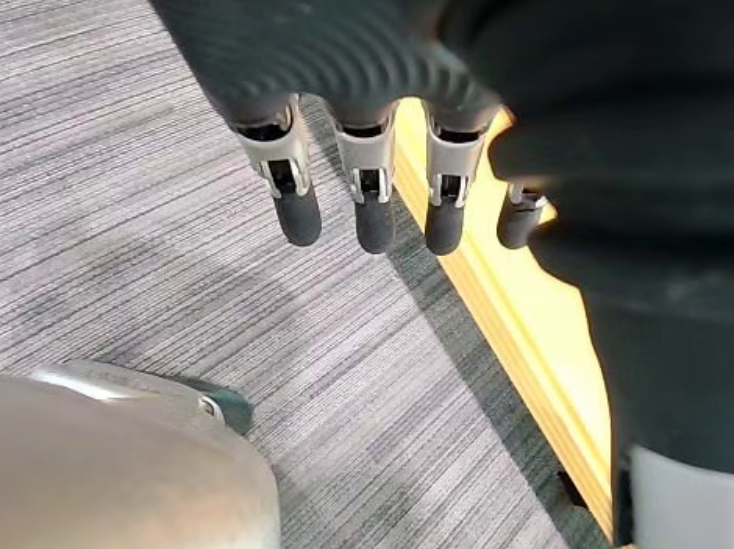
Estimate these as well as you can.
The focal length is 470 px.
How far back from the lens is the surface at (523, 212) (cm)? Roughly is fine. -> Approx. 14 cm
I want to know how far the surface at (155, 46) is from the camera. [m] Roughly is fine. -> Approx. 0.60 m
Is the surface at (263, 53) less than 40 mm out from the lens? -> No
